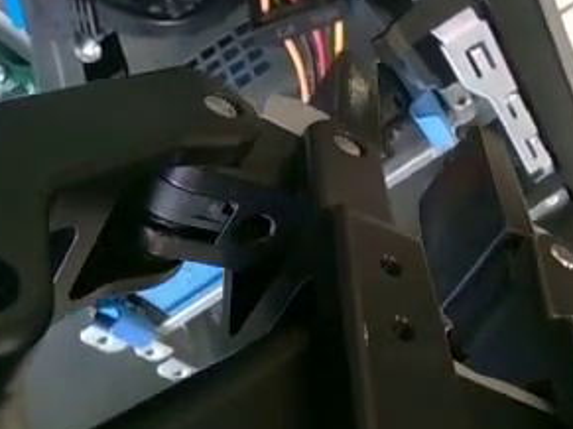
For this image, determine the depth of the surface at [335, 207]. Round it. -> The depth is 4 in.
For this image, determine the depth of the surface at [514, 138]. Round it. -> The depth is 8 in.
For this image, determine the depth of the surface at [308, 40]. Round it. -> The depth is 7 in.
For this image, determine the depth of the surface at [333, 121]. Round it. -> The depth is 5 in.
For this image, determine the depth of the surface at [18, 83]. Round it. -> The depth is 13 in.
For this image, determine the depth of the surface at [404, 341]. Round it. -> The depth is 3 in.
